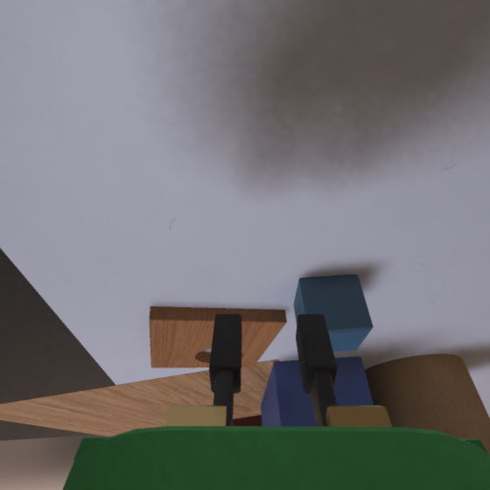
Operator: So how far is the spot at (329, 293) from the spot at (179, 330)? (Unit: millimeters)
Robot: 114
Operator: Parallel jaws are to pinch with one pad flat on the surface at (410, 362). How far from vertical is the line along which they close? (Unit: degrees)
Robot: 88
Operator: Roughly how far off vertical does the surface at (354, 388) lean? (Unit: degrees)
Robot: 0
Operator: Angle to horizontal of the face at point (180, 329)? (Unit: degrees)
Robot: 0
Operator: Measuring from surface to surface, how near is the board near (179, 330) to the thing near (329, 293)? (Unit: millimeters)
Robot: 12
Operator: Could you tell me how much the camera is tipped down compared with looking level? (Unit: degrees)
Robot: 35
